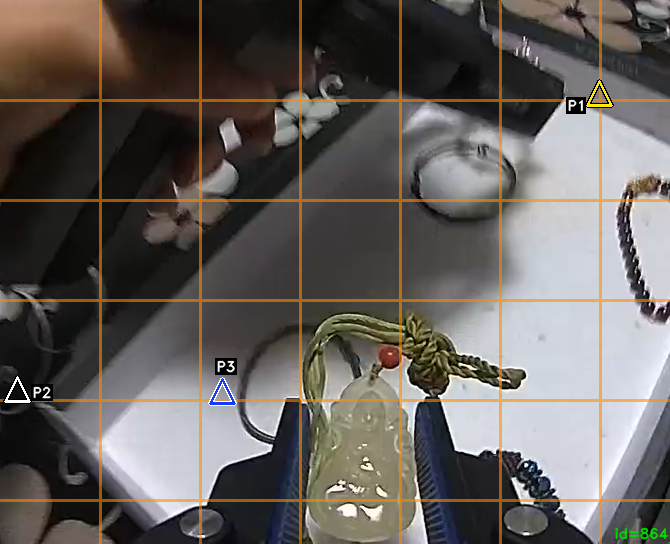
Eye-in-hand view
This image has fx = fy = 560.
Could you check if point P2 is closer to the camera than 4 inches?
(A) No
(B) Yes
(A) No
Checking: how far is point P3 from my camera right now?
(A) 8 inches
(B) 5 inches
(A) 8 inches
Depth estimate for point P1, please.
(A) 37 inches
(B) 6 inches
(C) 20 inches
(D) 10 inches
(D) 10 inches
